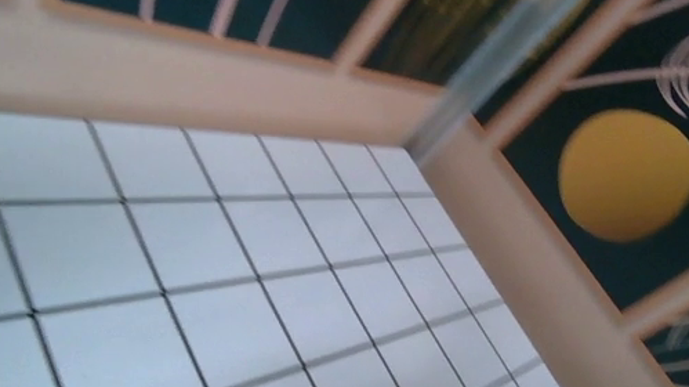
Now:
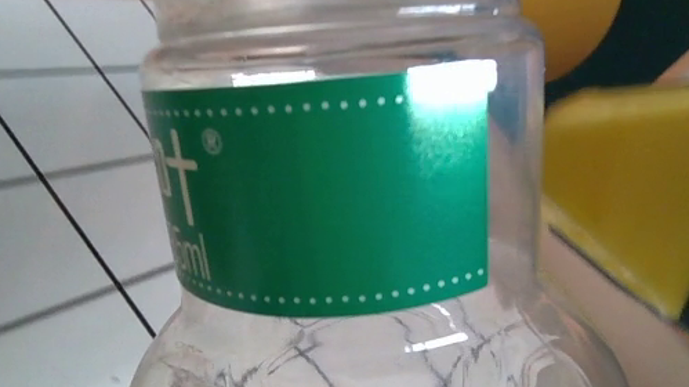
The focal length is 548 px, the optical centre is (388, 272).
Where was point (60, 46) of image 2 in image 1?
[269, 178]
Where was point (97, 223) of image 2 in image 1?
[291, 316]
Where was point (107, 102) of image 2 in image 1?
[296, 223]
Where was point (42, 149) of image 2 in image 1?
[259, 257]
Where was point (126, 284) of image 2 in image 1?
[308, 365]
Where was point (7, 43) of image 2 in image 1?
[239, 175]
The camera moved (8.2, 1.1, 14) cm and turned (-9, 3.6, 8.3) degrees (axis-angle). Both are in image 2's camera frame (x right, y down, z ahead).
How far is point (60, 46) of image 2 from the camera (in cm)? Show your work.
In image 1: (269, 178)
Lens distortion: small
Without the rotation = (269, 178) rotated by (9, -3.6, -8.3) degrees = (208, 106)
Disparity in x = 208 − 60 = 148 px
Pixels from centre = 208 − 388 = -180 px
Depth = (focal length × move right − pixels from centre × move ahead) / disparity = (548 × 8.2 − (-180) × 14) / 148 = (4493.6 − (-2520)) / 148 = 7013.6 / 148 = 47.4 cm
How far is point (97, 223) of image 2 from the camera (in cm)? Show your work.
In image 1: (291, 316)
Lens distortion: small
Without the rotation = (291, 316) rotated by (9, -3.6, -8.3) degrees = (257, 246)
Disparity in x = 257 − 97 = 160 px
Pixels from centre = 257 − 388 = -131 px
Depth = (focal length × move right − pixels from centre × move ahead) / disparity = (548 × 8.2 − (-131) × 14) / 160 = (4493.6 − (-1834)) / 160 = 6327.6 / 160 = 39.5 cm
